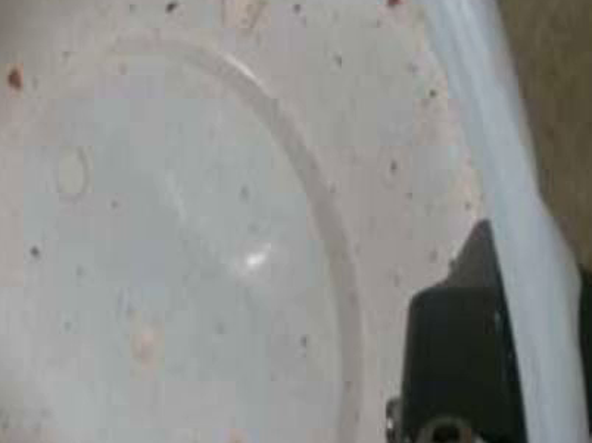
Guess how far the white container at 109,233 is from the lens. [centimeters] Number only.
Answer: 21.0
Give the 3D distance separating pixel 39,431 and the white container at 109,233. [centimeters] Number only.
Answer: 4.9
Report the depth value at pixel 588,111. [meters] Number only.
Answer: 0.681
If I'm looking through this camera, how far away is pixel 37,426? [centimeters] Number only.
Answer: 22.2
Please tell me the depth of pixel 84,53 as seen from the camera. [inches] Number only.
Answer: 8.2
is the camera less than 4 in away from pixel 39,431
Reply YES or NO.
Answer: NO
